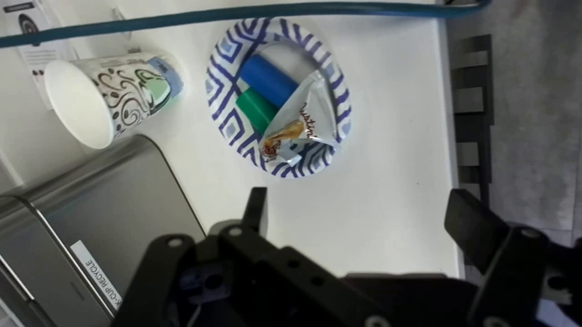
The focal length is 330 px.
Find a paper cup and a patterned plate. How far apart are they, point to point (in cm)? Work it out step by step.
Paper cup: at (107, 92), depth ≈ 30.0 cm
Patterned plate: at (253, 33), depth ≈ 27.9 cm
Difference across the image ≈ 14.1 cm
Depth difference = 30.0 - 27.9 = 2.1 cm
Total distance = sqrt(difference across the image^2 + depth difference^2) = sqrt(14.1^2 + 2.1^2) = 14.3 cm
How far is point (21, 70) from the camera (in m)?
0.526
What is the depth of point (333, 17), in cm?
27.6
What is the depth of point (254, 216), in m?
0.129
